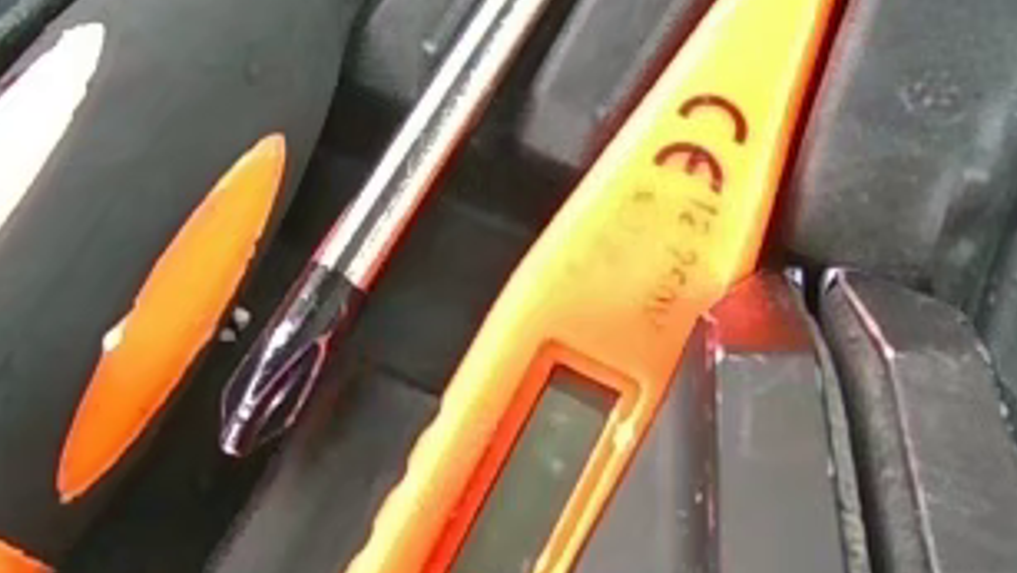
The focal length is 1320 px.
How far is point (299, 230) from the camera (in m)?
0.11
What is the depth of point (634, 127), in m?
0.10
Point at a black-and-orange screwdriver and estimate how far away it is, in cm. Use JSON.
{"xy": [57, 269], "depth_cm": 8.8}
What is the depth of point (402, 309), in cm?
10.3
